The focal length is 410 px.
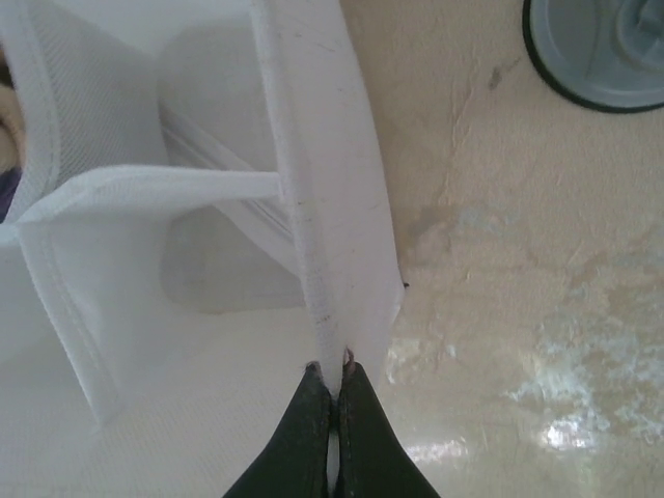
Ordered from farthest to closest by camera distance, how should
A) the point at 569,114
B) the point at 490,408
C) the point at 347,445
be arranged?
the point at 490,408 > the point at 569,114 > the point at 347,445

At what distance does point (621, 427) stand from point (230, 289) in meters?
0.176

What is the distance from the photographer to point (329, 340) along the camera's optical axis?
0.076m

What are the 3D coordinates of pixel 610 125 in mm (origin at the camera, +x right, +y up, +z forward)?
(106, 46, 153)

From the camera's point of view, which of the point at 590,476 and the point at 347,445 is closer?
the point at 347,445

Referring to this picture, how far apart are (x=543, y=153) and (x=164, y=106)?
160 mm

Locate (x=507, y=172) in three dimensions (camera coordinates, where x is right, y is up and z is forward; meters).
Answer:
(0.071, 0.029, 0.163)

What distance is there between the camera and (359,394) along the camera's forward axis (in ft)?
0.235

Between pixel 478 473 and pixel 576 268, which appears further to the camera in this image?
pixel 478 473

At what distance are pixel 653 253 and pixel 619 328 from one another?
32mm

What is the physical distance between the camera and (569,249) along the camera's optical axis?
6.36 inches

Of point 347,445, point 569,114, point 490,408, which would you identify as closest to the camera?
point 347,445

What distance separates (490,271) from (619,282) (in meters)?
0.049

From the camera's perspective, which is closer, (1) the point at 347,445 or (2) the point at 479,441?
(1) the point at 347,445

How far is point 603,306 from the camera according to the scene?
6.37 inches

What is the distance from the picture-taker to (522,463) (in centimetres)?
17.7

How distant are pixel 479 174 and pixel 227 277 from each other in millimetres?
118

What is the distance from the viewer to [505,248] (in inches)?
6.57

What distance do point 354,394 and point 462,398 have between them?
0.418ft

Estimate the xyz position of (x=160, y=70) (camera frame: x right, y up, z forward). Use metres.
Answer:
(-0.074, 0.077, 0.177)

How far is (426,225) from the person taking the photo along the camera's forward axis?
0.566 ft

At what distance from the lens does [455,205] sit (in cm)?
16.9

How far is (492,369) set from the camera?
17.5cm
